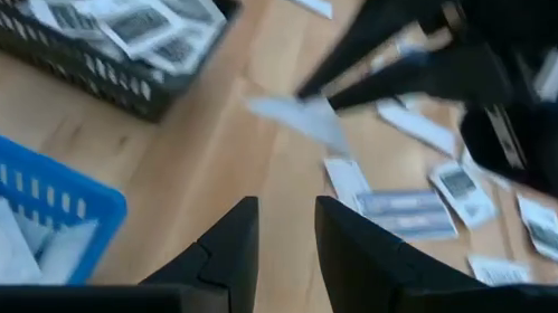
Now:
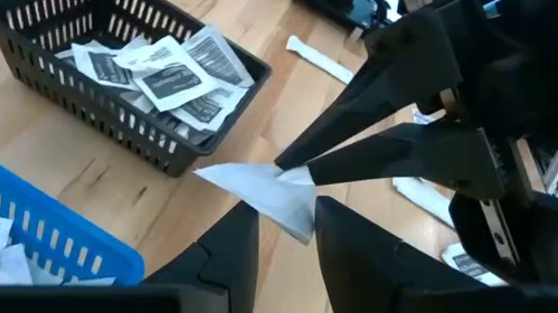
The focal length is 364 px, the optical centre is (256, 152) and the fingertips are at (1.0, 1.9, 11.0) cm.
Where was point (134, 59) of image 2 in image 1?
[96, 4]
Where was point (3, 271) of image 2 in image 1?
out of view
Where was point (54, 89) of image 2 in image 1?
[17, 46]
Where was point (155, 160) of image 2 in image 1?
[132, 108]
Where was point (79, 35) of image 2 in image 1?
out of view
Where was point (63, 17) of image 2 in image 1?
out of view
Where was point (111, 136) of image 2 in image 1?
[83, 89]
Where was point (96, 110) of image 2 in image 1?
[65, 62]
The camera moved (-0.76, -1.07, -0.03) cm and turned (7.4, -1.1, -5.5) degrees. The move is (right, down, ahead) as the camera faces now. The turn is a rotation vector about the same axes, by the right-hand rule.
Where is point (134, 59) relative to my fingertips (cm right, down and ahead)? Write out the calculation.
Same point in image 1: (96, 4)
Lens distortion: small, but the shift is too small to rely on once the turn is undone
Estimated depth ≈ 24.9 cm
Right of the camera = (x - centre x) * depth / focal length = (134 - 256) * 24.9 / 364 = -8.3 cm
Down from the camera = (y - centre y) * depth / focal length = (59 - 152) * 24.9 / 364 = -6.4 cm
From the fingertips = (right, down, depth) - fingertips = (-8.3, -6.4, 24.9) - (1.0, 1.9, 11.0) = (-9.3, -8.3, 13.9) cm
Would the fingertips close on that exact spot? no
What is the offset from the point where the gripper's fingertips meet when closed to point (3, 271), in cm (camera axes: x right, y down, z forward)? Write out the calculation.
Same point in image 1: out of view, so can't triangulate
Estimated depth ≈ 15.8 cm
Right of the camera = (x - centre x) * depth / focal length = (3 - 256) * 15.8 / 364 = -11.0 cm
Down from the camera = (y - centre y) * depth / focal length = (271 - 152) * 15.8 / 364 = 5.2 cm
From the fingertips = (right, down, depth) - fingertips = (-11.0, 5.2, 15.8) - (1.0, 1.9, 11.0) = (-12.0, 3.3, 4.8) cm
Would the fingertips close on that exact spot? no
